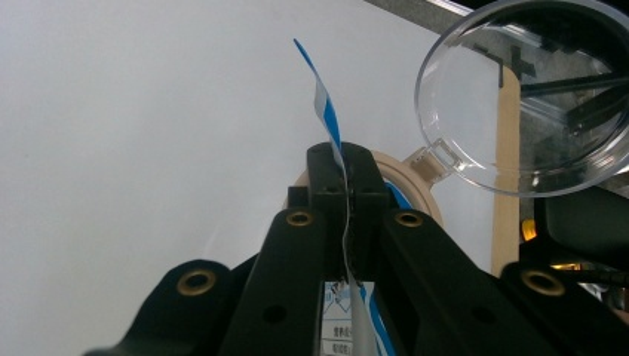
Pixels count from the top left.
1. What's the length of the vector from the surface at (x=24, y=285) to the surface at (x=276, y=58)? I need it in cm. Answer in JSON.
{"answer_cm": 23.8}
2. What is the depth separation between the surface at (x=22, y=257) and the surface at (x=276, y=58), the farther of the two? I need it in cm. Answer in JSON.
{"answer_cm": 9.6}
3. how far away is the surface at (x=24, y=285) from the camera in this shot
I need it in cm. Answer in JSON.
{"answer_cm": 18.5}
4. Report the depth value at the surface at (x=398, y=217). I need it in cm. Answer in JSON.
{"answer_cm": 8.0}
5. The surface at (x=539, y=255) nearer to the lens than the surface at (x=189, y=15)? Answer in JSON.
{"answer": false}
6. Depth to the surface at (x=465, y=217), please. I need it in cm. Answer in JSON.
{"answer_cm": 28.1}
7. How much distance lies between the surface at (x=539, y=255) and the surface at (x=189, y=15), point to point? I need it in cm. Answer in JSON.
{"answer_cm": 43.5}
